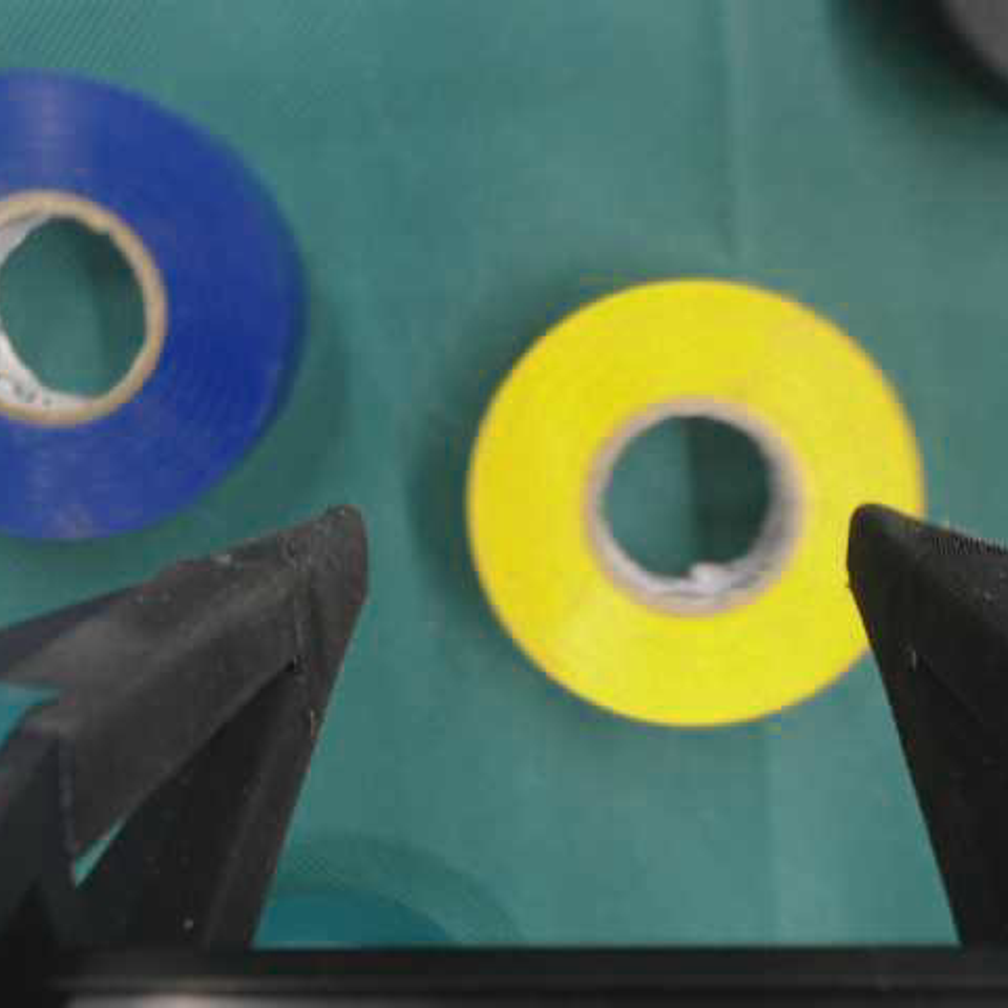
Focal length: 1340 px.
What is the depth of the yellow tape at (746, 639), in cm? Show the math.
Real size ~ 7.4 cm
Opposite edges: (602, 704), (775, 296)
Apparent size = sqrt((775 - 602)**2 + (704 - 296)**2) = 443 px
Depth = focal length * real size / apparent size = 1340 * 7.4 / 443 = 22.4 cm
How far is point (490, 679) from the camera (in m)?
0.25
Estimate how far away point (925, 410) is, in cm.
24.1
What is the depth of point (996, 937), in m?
0.12
